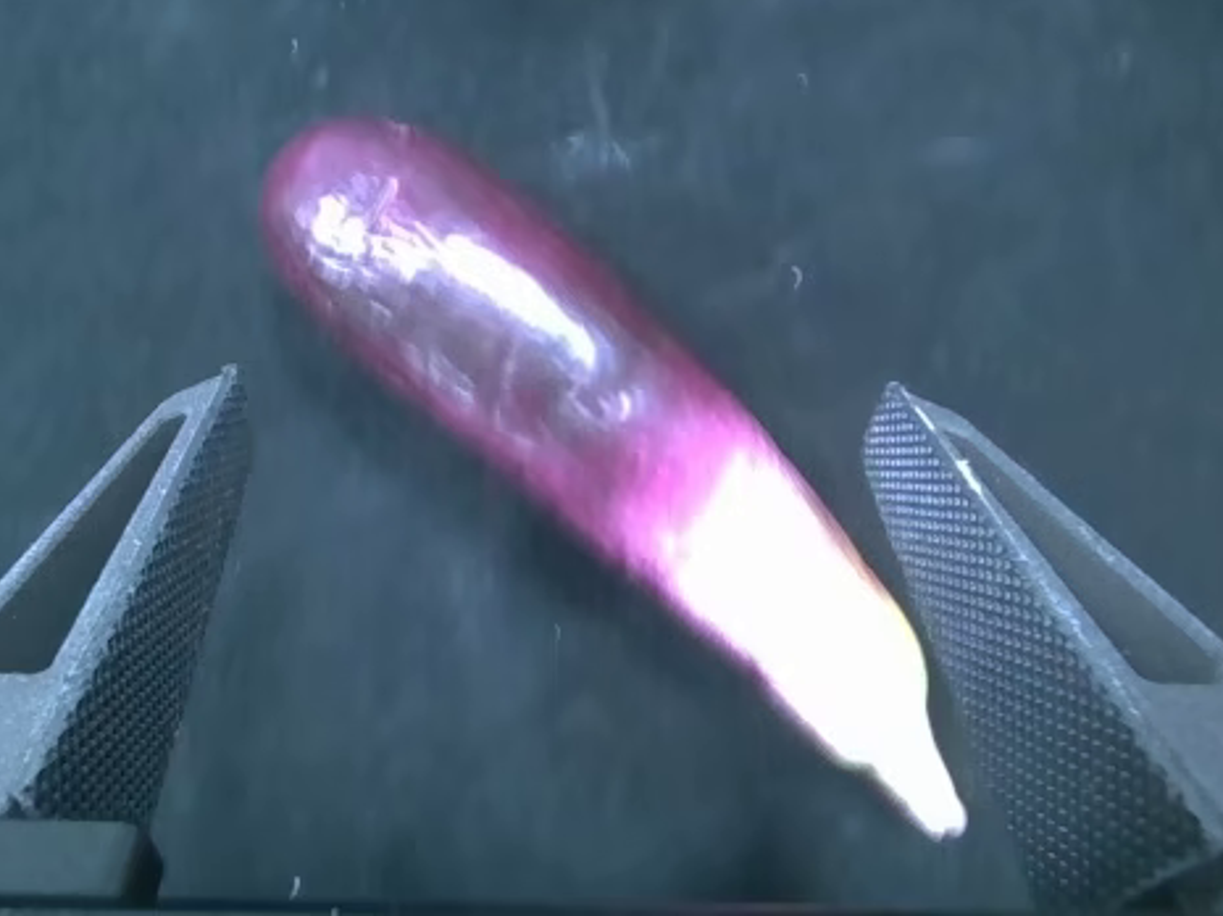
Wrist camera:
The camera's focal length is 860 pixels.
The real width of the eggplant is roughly 0.035 m.
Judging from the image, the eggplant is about 0.148 m long.
